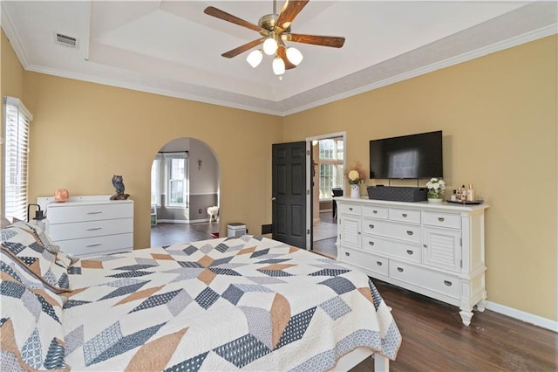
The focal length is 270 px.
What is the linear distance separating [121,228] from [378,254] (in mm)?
3276

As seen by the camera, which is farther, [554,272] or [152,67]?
[152,67]

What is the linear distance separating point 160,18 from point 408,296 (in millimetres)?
4155

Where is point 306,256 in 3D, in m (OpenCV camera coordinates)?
(0.22, 0.56, 2.18)

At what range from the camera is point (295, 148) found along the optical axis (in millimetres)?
5121

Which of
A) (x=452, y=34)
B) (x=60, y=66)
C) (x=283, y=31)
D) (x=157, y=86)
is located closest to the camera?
(x=283, y=31)

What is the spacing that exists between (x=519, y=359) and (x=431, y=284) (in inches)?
33.9

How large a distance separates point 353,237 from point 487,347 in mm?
1711

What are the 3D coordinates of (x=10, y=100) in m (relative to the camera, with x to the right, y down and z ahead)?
(-2.52, -0.80, 2.54)

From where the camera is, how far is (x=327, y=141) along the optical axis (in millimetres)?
9461

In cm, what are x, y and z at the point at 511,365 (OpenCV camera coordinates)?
(170, 131, 198)

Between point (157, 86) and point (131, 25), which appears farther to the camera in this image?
point (157, 86)

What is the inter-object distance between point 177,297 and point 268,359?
1.86 feet

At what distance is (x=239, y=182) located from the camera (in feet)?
16.9

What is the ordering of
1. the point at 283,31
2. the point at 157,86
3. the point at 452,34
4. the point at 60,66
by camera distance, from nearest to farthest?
the point at 283,31, the point at 452,34, the point at 60,66, the point at 157,86

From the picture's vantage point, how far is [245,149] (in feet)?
17.2

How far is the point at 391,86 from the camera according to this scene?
3.75 metres

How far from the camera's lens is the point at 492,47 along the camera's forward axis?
2.80 meters

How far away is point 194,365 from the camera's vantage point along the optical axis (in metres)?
1.06

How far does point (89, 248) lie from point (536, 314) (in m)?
4.79

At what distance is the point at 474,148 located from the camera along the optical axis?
9.71 feet

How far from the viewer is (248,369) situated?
45.9 inches
